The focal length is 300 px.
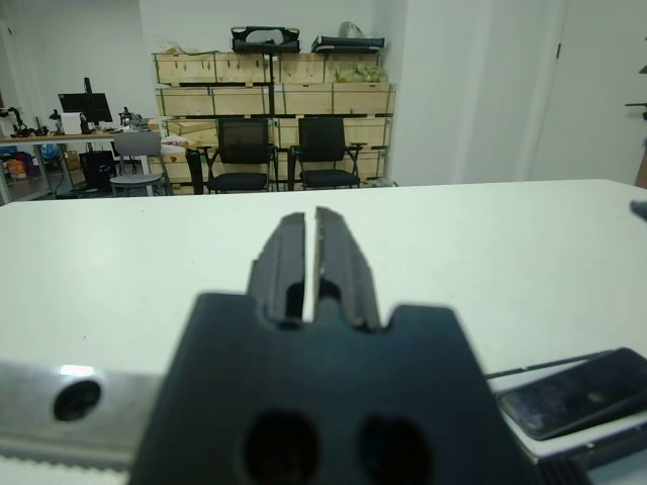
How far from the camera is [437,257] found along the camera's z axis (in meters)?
0.35

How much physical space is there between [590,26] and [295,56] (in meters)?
2.01

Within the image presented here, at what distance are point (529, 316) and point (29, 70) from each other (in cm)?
495.0

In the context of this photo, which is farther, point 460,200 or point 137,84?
point 137,84

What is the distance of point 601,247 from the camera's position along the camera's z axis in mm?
368

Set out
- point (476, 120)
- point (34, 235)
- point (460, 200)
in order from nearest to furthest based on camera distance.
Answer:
point (34, 235) → point (460, 200) → point (476, 120)

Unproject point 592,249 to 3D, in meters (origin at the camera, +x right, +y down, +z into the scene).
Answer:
(0.357, 0.006, 0.365)

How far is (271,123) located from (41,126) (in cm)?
270.4

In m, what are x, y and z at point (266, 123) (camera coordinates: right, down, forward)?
(-0.316, -0.968, 2.394)

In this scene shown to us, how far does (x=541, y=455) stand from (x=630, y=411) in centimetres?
6.3

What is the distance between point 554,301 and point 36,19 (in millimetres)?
4941

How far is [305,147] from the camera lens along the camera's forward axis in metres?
2.40

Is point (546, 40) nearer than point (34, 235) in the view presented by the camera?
No

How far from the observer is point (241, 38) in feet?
7.51

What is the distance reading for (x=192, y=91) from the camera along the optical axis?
2.52 m

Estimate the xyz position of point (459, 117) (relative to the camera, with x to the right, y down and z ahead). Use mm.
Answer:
(1190, -980, 2307)

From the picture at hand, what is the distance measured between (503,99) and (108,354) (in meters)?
2.87

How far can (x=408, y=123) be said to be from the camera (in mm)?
2327

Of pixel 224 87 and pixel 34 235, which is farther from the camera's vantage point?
pixel 224 87

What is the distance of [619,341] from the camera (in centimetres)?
21.4

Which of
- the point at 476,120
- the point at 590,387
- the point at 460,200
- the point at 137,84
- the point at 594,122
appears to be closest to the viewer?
the point at 590,387

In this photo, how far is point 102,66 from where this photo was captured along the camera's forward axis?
11.004ft

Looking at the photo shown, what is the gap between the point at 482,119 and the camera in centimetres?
231.0
